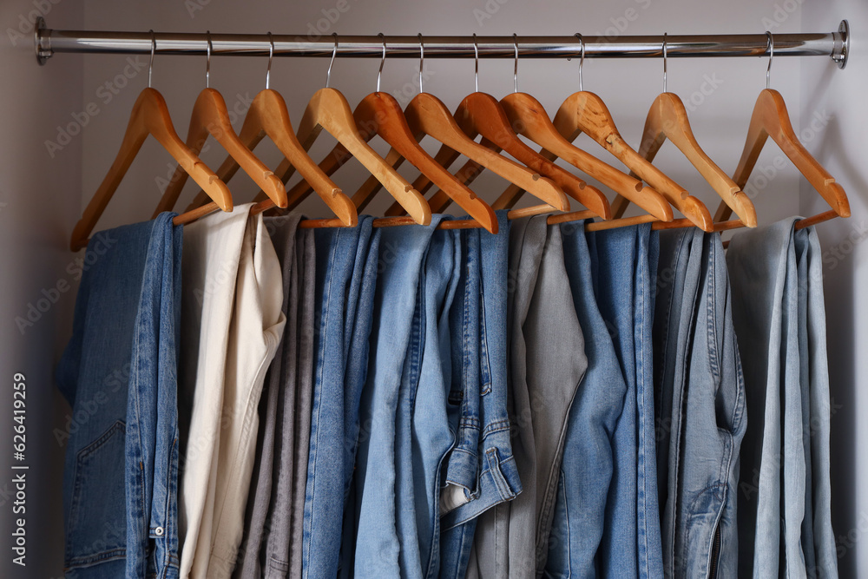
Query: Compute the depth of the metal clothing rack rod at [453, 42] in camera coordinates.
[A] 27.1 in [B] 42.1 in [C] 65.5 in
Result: B
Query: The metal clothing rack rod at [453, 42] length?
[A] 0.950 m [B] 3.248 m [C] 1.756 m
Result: A
